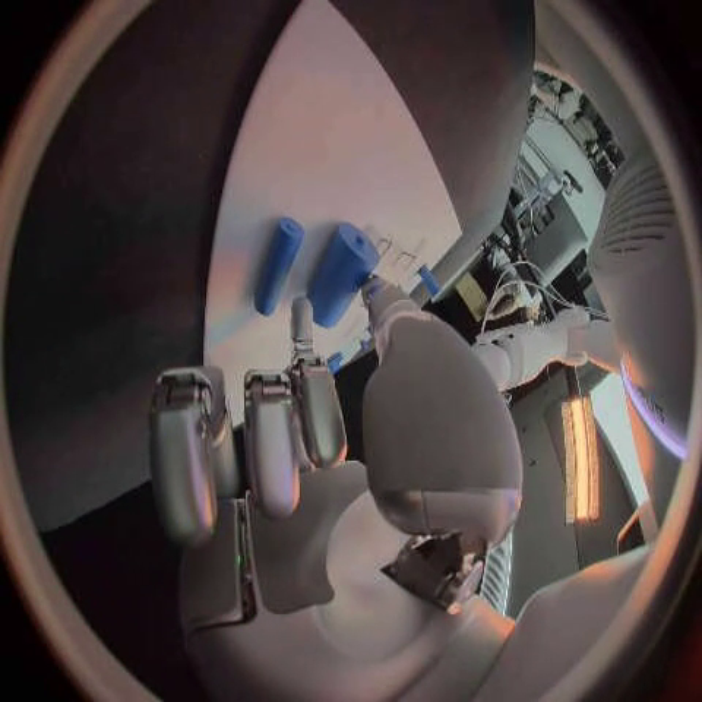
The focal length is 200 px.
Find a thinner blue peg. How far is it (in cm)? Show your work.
Pixel: (278, 263)
Endpoints: (259, 314), (293, 222)
Size in pixels = sqrt((293 - 259)**2 + (314 - 222)**2) = 98 px
True size ~ 5.0 cm
Distance = focal length * true size / size in pixels = 200 * 5.0 / 98 = 10.2 cm
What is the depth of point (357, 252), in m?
0.12
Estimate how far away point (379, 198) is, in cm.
12.4
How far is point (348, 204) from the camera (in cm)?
11.3
